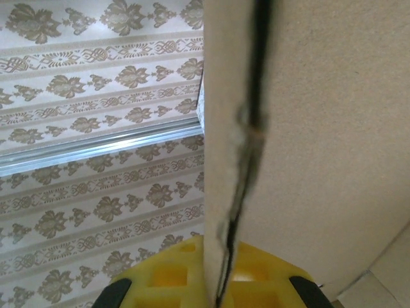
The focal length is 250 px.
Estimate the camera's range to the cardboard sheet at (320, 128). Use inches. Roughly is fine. 6
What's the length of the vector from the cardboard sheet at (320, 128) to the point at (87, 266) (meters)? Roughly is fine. 0.62
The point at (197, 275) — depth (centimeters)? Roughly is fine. 7
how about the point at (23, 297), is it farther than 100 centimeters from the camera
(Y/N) N
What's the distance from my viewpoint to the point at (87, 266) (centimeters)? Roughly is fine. 58
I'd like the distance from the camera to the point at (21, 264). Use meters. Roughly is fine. 0.56
